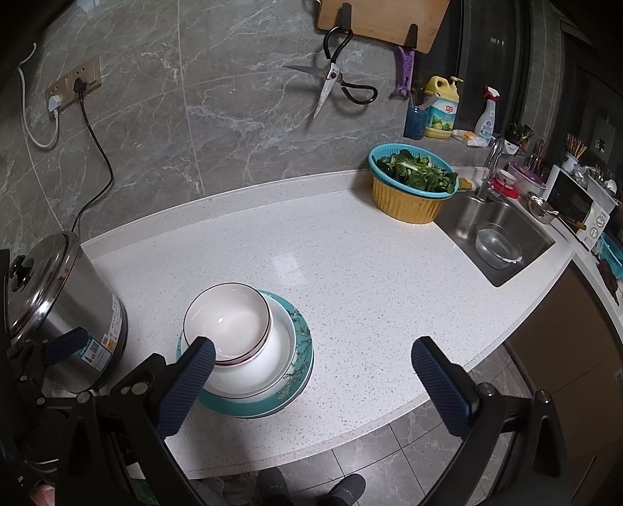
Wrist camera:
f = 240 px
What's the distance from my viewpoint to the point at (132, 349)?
around 33.2 cm
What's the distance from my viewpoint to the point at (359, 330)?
around 39.1 cm
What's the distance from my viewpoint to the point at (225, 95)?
around 41.3 cm
